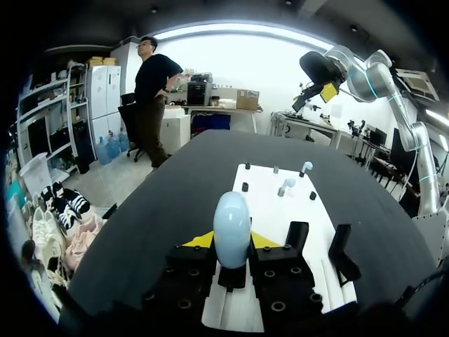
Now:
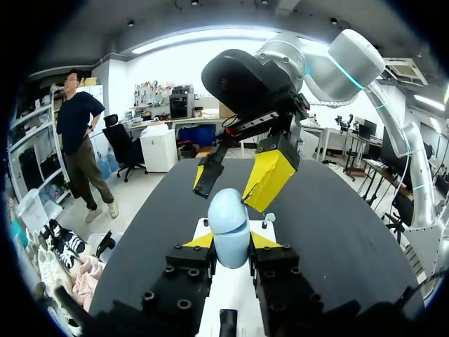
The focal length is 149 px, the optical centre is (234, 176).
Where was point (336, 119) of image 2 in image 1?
[348, 123]
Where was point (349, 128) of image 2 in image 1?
[360, 134]
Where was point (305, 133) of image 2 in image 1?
[317, 133]
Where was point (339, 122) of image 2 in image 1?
[351, 126]
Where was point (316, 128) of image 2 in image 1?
[329, 129]
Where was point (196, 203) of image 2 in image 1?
[231, 156]
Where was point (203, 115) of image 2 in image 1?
[220, 104]
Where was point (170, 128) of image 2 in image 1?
[186, 113]
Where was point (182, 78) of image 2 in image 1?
[200, 66]
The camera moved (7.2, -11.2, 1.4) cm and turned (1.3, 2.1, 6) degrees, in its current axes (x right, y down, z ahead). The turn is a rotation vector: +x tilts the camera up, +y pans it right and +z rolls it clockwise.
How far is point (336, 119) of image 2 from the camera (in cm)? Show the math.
In image 1: (348, 123)
Lens distortion: too large to triangulate
Estimated depth ~ 234.7 cm
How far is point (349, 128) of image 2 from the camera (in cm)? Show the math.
In image 1: (360, 134)
Lens distortion: too large to triangulate
Estimated depth ~ 222.2 cm
